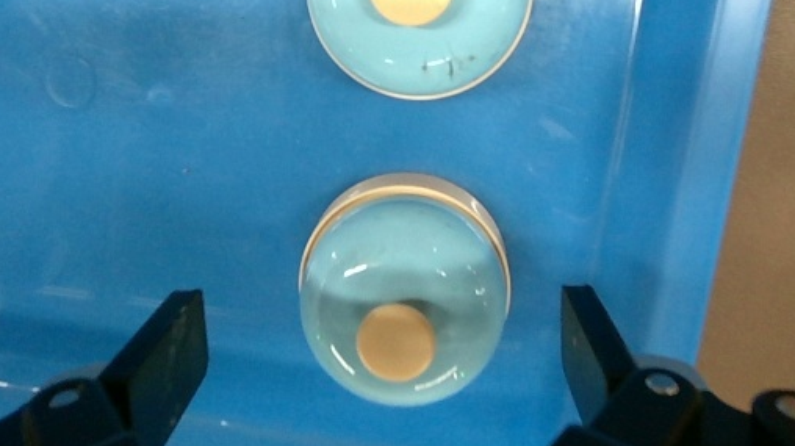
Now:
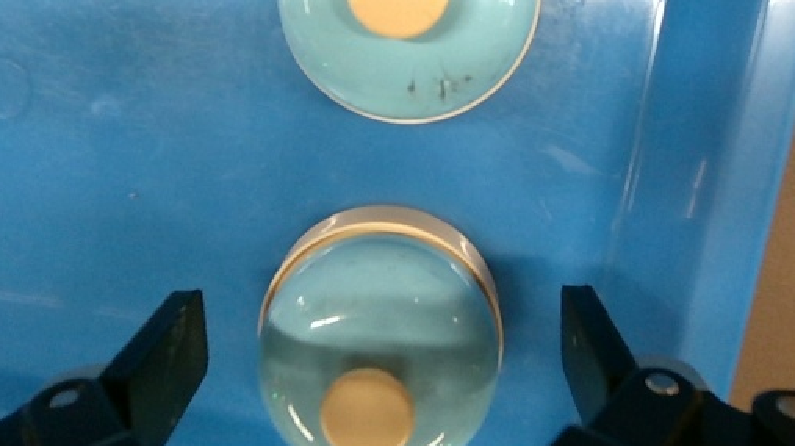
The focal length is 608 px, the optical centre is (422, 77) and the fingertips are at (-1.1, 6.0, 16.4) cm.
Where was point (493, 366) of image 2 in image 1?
[502, 306]
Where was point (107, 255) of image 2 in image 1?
[165, 224]
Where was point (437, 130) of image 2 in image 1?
[447, 105]
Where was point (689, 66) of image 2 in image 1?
[663, 44]
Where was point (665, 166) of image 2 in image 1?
[645, 136]
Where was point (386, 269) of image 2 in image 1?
[407, 224]
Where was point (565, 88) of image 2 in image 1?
[558, 65]
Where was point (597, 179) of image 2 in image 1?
[588, 145]
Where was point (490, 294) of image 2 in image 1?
[498, 245]
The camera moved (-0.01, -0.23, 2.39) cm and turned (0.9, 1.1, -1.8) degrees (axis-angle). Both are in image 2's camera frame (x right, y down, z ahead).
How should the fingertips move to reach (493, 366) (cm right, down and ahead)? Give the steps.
In image 1: (502, 306)
Lens distortion: small
With the camera's turn undone = (502, 306) rotated by (-0.9, -1.1, 1.8) degrees = (483, 319)
Disparity in y = 319 - 366 = -47 px
Pixels from centre = 319 - 77 = 242 px
Depth = (focal length × move down - pixels from centre × move ahead) / disparity = (608 × (-0.23) - 242 × 2.39) / (-47) = (-139.84 - 578.38) / (-47) = -718.22 / (-47) = 15.3 cm
Right of the camera = (x - centre x) × depth / focal length = (493 - 422) × 15.3 / 608 = 1.8 cm
Down from the camera = (y - centre y) × depth / focal length = (366 - 77) × 15.3 / 608 = 7.3 cm
Offset = (right, down, depth) - fingertips = (1.8, 7.3, 15.3) - (-1.1, 6.0, 16.4) = (2.9, 1.3, -1.1) cm
Would closing now pinch that exact spot? maybe
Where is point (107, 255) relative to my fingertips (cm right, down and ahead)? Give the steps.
In image 1: (165, 224)
Lens distortion: small
With the camera's turn undone = (165, 224) rotated by (-0.9, -1.1, 1.8) degrees = (145, 227)
Disparity in x = 145 - 107 = 38 px
Pixels from centre = 145 - 422 = -277 px
Depth = (focal length × move right - pixels from centre × move ahead) / disparity = (608 × (-0.01) - (-277) × 2.39) / 38 = (-6.08 - (-662.03)) / 38 = 655.95 / 38 = 17.3 cm
Right of the camera = (x - centre x) × depth / focal length = (107 - 422) × 17.3 / 608 = -9.0 cm
Down from the camera = (y - centre y) × depth / focal length = (255 - 77) × 17.3 / 608 = 5.1 cm
Offset = (right, down, depth) - fingertips = (-9.0, 5.1, 17.3) - (-1.1, 6.0, 16.4) = (-7.9, -0.9, 0.9) cm
Would closing now pinch that exact spot? no
